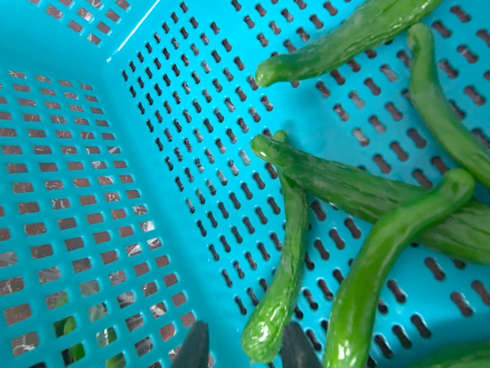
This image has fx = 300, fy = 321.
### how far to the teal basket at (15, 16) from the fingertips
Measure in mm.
212

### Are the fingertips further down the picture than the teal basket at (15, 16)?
Yes

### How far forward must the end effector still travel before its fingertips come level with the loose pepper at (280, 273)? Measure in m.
0.042

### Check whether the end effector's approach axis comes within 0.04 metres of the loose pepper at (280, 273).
Yes

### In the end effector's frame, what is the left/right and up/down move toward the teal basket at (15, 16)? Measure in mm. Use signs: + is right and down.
[-140, -80]

